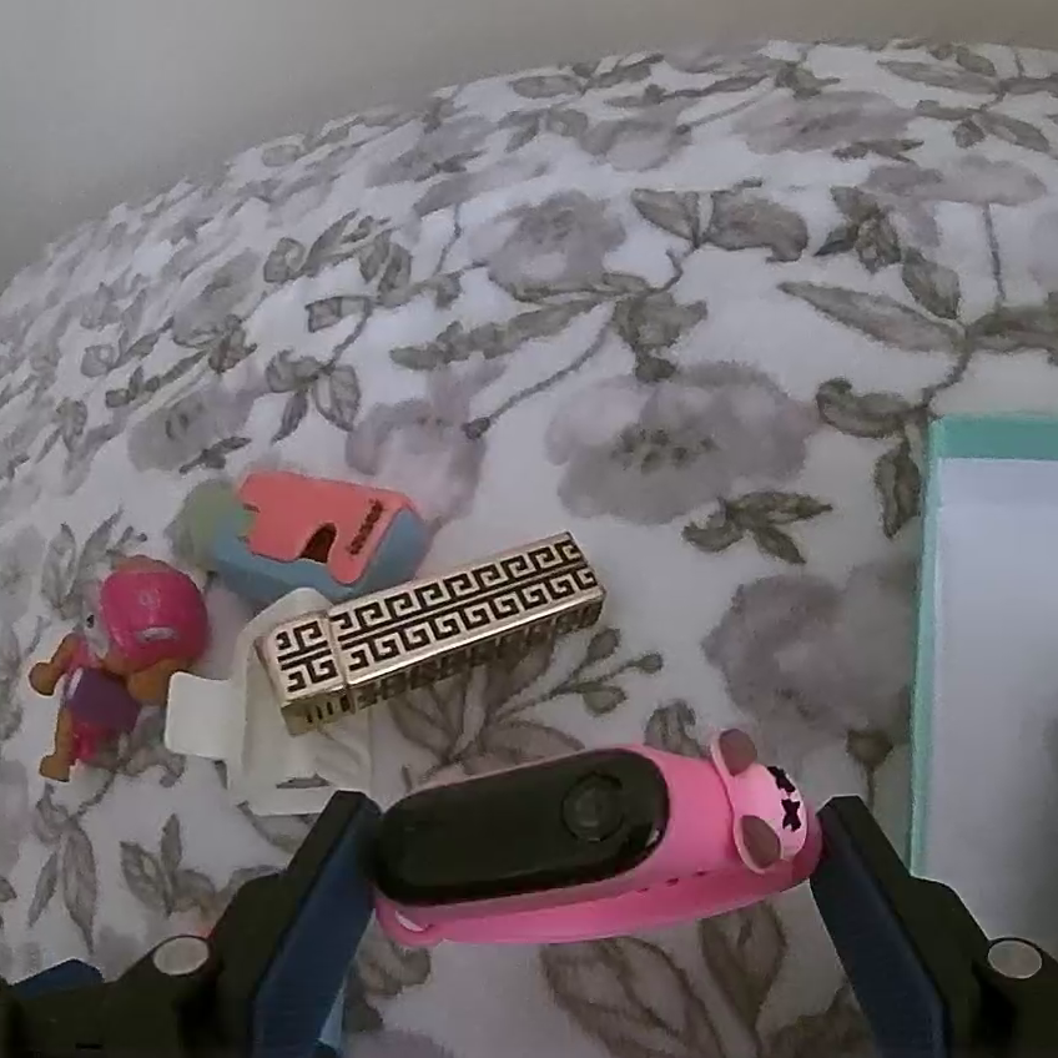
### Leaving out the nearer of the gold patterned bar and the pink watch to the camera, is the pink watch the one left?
no

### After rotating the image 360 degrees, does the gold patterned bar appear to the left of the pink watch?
yes

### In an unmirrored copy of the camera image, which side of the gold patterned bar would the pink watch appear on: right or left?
right

